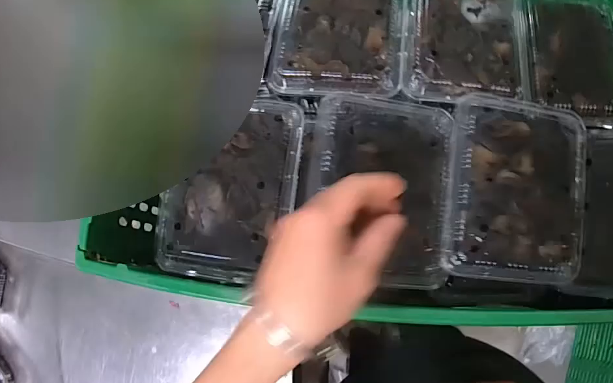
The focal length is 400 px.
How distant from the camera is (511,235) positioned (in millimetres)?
320

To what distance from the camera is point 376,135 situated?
1.221 feet

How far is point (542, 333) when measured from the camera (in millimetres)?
1164

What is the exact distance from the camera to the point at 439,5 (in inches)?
14.34

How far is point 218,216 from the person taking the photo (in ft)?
1.191

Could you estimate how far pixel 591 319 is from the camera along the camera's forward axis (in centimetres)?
24.4

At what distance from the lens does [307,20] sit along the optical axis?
1.280 ft
